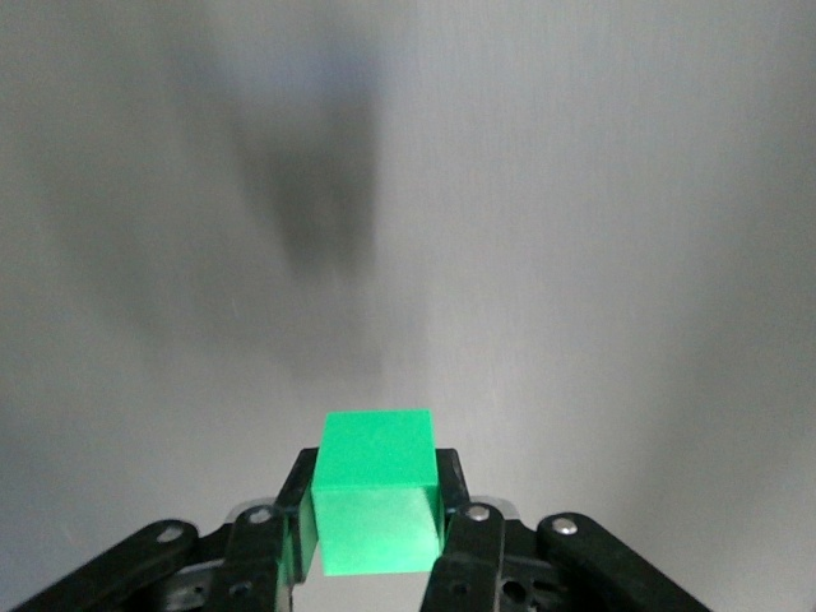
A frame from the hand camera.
width (the green cube at pixel (375, 487)) (metres) = 0.034
